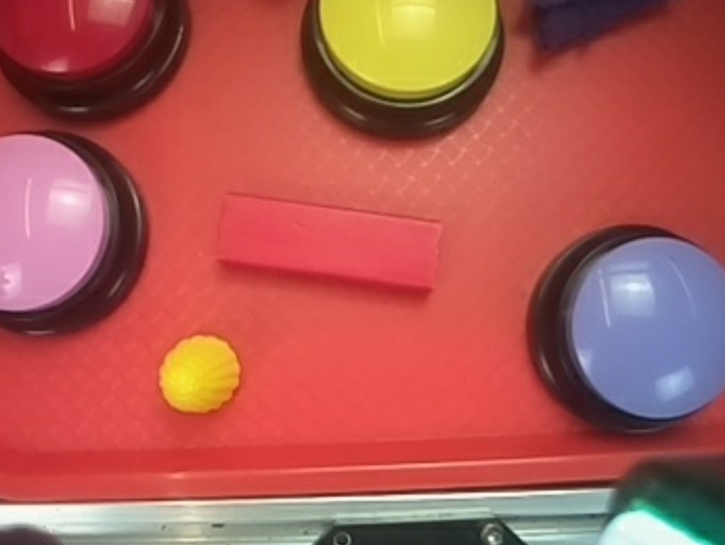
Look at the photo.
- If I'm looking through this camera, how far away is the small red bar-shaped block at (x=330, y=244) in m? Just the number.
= 0.28
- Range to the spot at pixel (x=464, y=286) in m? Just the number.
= 0.30
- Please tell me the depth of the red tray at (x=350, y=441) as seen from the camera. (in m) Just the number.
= 0.29
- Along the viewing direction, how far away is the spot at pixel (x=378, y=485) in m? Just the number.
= 0.28
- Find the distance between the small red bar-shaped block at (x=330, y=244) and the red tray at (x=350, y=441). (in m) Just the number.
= 0.08
